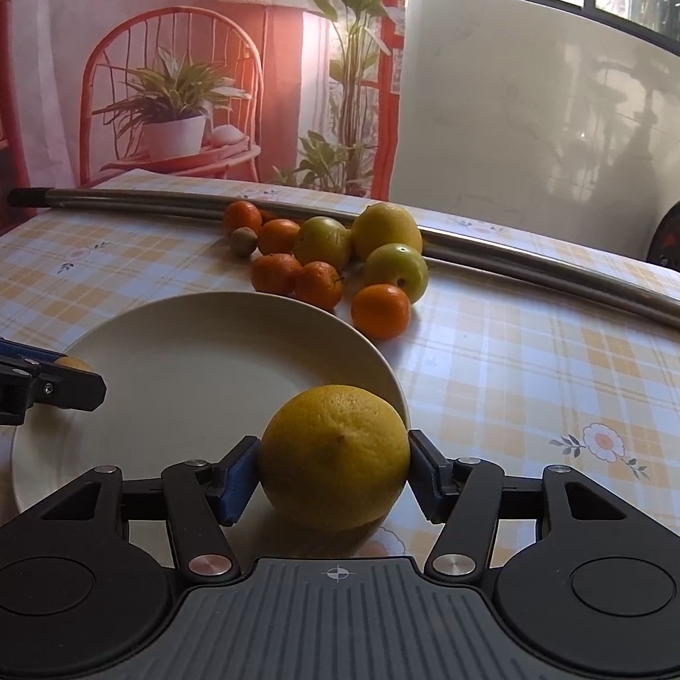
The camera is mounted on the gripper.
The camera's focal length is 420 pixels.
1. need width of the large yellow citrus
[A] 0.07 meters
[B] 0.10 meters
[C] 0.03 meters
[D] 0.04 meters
D
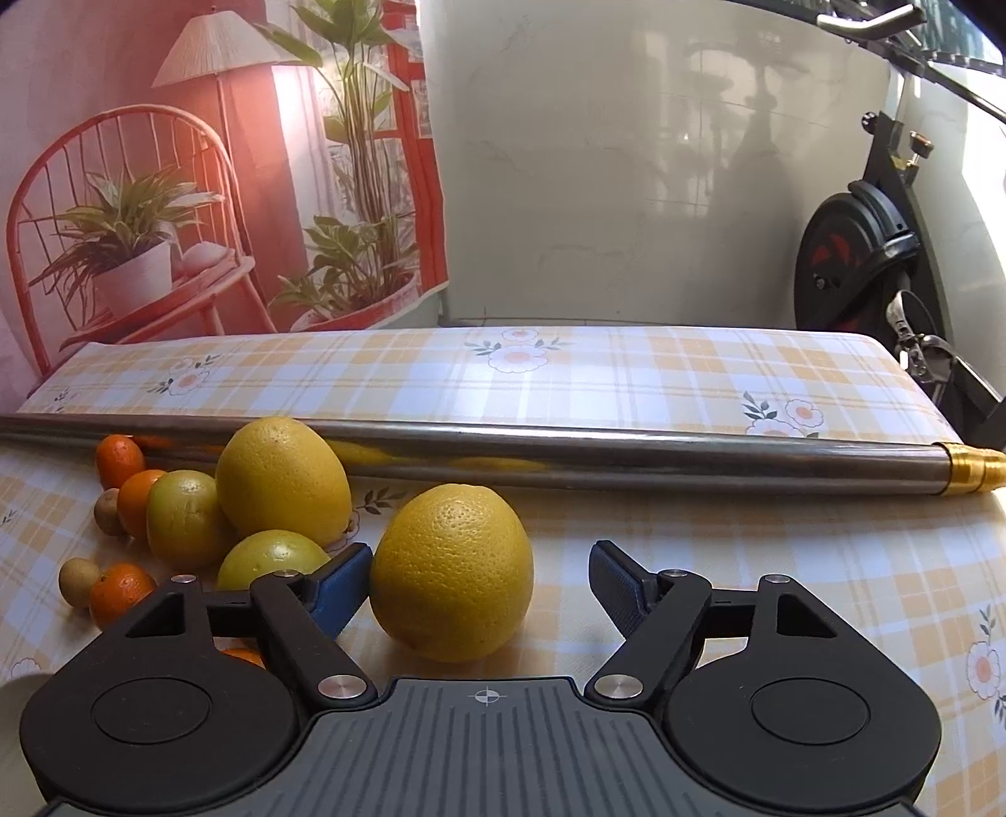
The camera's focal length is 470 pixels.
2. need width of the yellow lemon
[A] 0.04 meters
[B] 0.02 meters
A
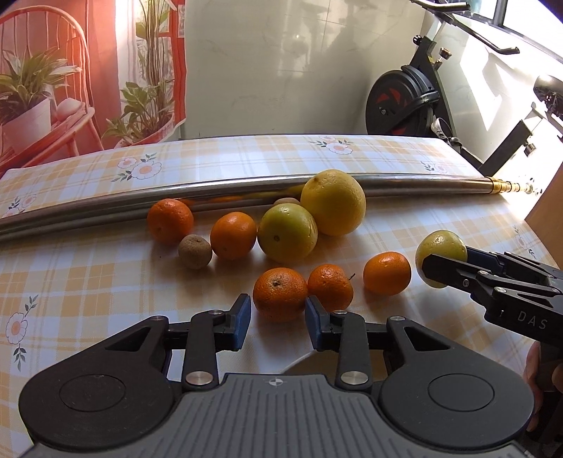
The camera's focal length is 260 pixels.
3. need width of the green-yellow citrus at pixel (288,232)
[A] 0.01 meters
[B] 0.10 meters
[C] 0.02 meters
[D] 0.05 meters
D
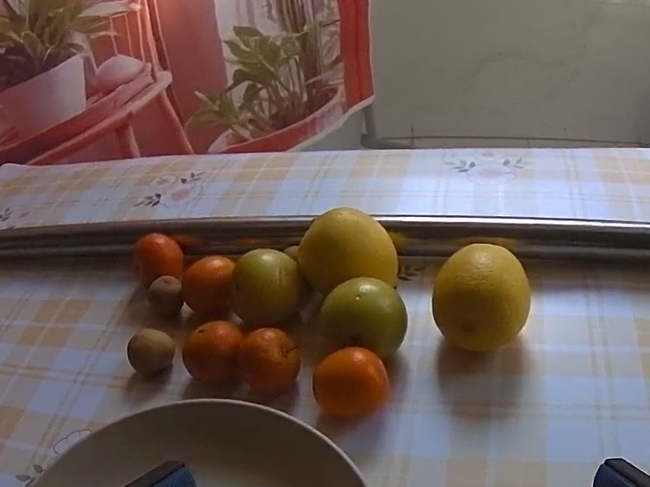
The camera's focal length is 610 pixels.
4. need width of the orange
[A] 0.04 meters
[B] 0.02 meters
A
